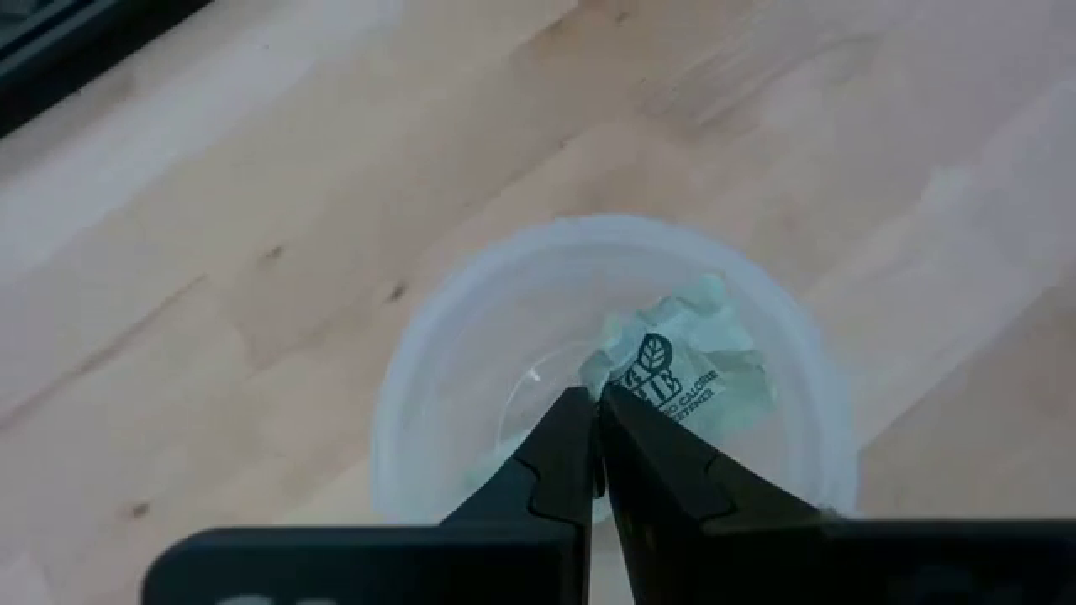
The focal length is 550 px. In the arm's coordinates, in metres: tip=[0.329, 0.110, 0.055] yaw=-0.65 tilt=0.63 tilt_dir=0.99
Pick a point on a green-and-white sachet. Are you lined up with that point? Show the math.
Green-and-white sachet: pixel (683, 373)
Where the gripper would land if it went straight down: (585, 426)
Offset right in the image ≈ 0.018 m
Offset up in the image ≈ 0.006 m
Image right, in the arm's axes = (cos(yaw), sin(yaw)) = (cos(-0.65), sin(-0.65)) = (0.796, -0.605)
Image up, in the arm's axes = (-sin(yaw), cos(yaw)) = (0.605, 0.796)
Move = offset right * image right + offset up * image up = 0.018 * (0.796, -0.605) + 0.006 * (0.605, 0.796) = (0.018, -0.006) m
Target = tip + move = (0.329, 0.110) + (0.018, -0.006) = (0.347, 0.104) m
Length of the move = sqrt(0.018^2 + (-0.006)^2) = 0.019 m
Lined up (within 0.02 m)? 0.019 < 0.02, so yes
